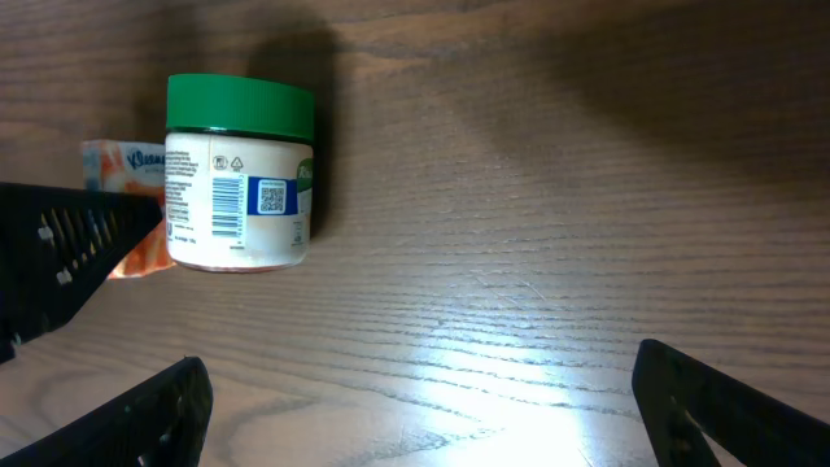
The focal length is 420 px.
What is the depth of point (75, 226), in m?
0.19
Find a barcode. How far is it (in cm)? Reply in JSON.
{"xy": [228, 187], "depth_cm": 17.7}
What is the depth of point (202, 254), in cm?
17.8
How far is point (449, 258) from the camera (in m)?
0.21
